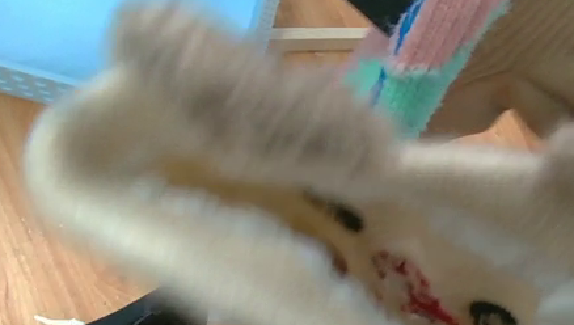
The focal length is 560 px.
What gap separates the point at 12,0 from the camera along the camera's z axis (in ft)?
1.679

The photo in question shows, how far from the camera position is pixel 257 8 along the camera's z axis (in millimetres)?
557

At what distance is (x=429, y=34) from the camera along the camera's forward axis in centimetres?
9.3

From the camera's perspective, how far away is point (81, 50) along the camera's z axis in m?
0.510

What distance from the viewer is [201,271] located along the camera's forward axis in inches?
2.73
